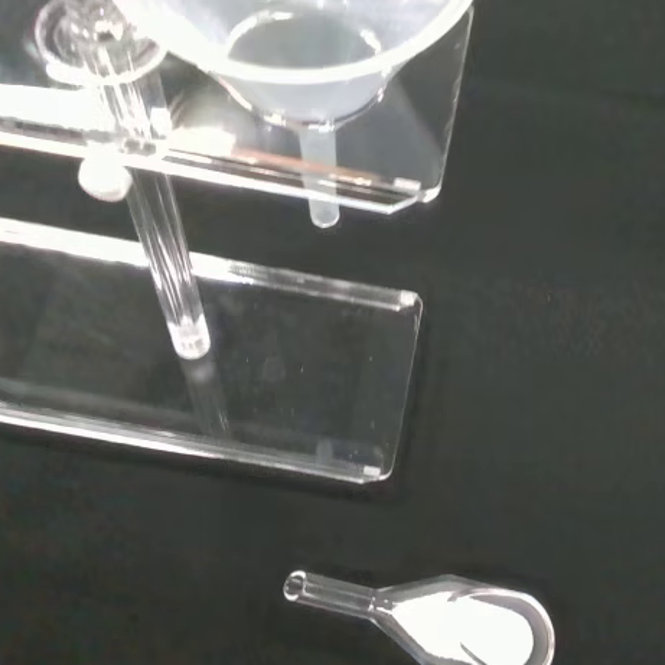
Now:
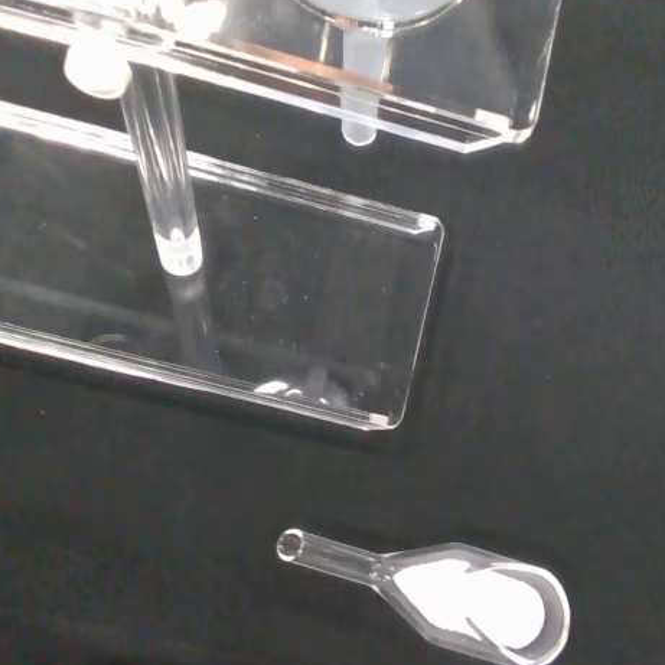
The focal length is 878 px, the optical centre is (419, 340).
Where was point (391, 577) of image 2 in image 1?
[388, 610]
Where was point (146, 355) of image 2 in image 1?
[162, 428]
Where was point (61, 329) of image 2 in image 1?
[89, 412]
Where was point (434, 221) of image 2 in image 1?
[414, 296]
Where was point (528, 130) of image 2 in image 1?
[435, 190]
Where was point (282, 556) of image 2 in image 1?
[287, 596]
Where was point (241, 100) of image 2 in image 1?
[240, 208]
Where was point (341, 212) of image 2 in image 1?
[330, 296]
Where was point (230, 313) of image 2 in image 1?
[236, 388]
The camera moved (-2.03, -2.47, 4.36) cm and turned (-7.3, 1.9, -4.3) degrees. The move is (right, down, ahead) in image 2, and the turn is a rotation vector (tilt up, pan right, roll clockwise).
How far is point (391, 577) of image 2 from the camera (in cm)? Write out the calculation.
Same point in image 1: (388, 610)
Lens distortion: small
Without the rotation = (388, 610) rotated by (7.3, -1.9, 4.3) degrees = (345, 488)
Parallax in y = 488 - 577 = -89 px
Pixels from centre = 488 - 340 = 148 px
Depth = (focal length * move down - pixels from centre * move ahead) / parallax = (878 * (-2.47) - 148 * 4.36) / (-89) = (-2168.66 - 645.28) / (-89) = -2813.94 / (-89) = 31.6 cm
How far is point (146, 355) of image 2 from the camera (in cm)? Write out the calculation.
Same point in image 1: (162, 428)
Lens distortion: small
Without the rotation = (162, 428) rotated by (7.3, -1.9, 4.3) degrees = (129, 296)
Parallax in y = 296 - 355 = -59 px
Pixels from centre = 296 - 340 = -44 px
Depth = (focal length * move down - pixels from centre * move ahead) / parallax = (878 * (-2.47) - (-44) * 4.36) / (-59) = (-2168.66 - (-191.84)) / (-59) = -1976.82 / (-59) = 33.5 cm
